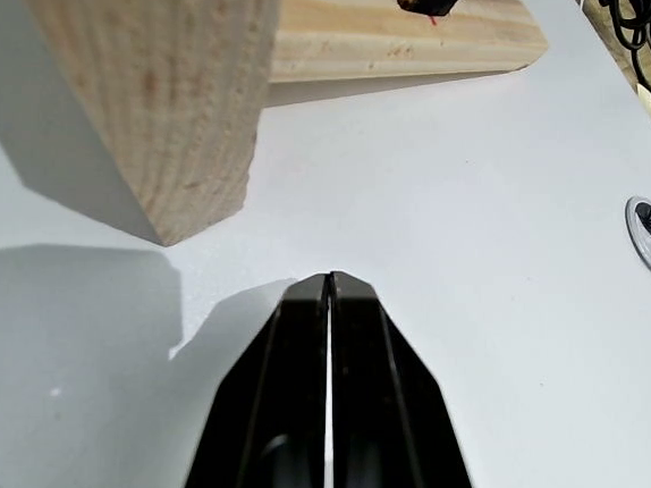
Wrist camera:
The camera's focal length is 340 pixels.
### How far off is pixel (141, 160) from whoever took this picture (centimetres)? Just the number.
6.4

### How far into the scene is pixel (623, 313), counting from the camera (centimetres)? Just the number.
18.8

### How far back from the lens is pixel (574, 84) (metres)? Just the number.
0.244

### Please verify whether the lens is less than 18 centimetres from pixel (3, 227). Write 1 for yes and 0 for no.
1

